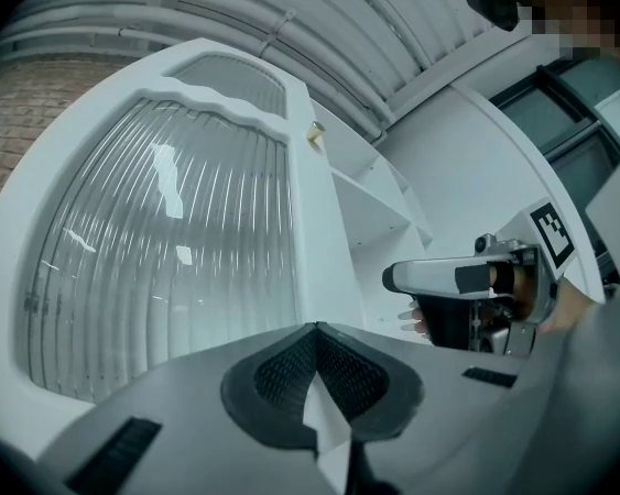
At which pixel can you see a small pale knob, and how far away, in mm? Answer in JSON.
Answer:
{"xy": [316, 132], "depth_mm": 182}

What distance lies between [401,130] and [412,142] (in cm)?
17.8

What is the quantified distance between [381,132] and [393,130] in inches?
9.62

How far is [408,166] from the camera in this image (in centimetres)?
102.2

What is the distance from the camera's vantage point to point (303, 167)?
0.17m

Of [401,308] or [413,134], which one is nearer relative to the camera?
[401,308]

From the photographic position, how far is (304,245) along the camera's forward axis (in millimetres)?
140

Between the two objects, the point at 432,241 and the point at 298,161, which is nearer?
the point at 298,161

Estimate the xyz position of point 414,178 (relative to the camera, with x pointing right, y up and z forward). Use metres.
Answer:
(0.718, 0.472, 0.980)

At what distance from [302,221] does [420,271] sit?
105mm

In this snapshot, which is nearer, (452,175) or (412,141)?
(452,175)

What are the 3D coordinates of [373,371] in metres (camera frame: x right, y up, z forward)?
(0.028, -0.055, 0.061)

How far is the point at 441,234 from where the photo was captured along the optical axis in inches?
32.42

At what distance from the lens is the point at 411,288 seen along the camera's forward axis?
114 mm

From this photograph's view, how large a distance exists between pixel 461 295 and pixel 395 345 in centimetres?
6.9

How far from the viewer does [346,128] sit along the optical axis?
45.2 cm

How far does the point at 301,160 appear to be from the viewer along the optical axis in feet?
0.56

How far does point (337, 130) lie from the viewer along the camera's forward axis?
1.495 ft
